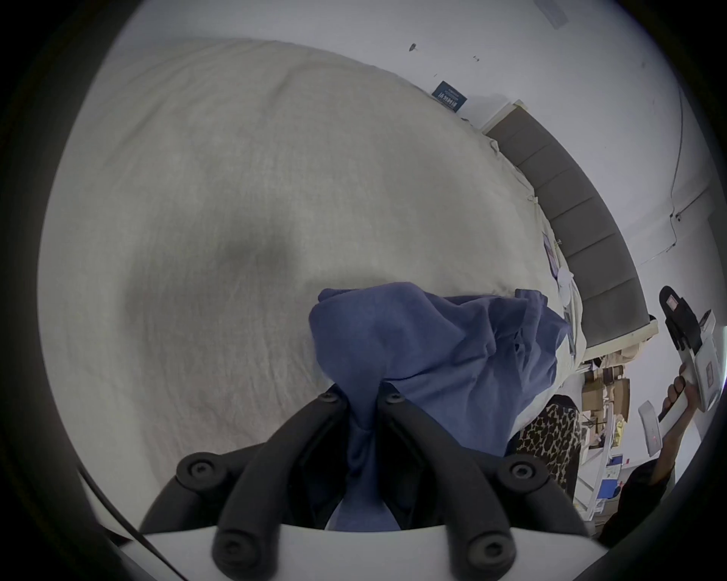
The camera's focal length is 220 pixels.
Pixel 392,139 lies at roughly 10 inches from the camera.
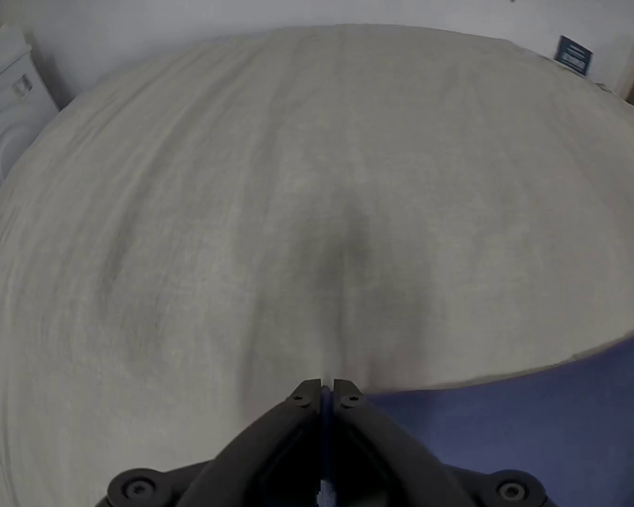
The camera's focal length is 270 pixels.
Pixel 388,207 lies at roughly 6 inches from the camera.
